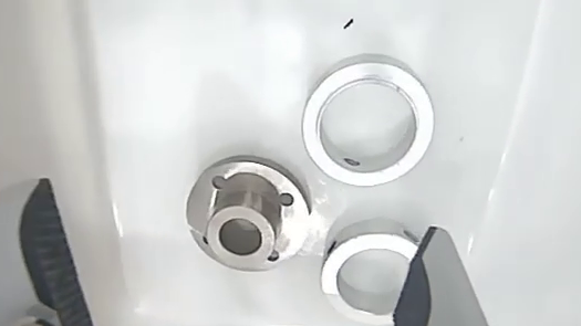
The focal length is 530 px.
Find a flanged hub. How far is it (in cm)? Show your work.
Position in the image: (251, 209)
Opposite edges: (186, 215), (311, 215)
Size in the image = 311 - 186 = 125 px
Real size ≈ 5.6 cm
Distance = focal length * real size / size in the image = 530 * 5.6 / 125 = 23.7 cm
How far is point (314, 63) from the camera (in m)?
0.206
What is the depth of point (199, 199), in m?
0.237
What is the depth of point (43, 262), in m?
0.113
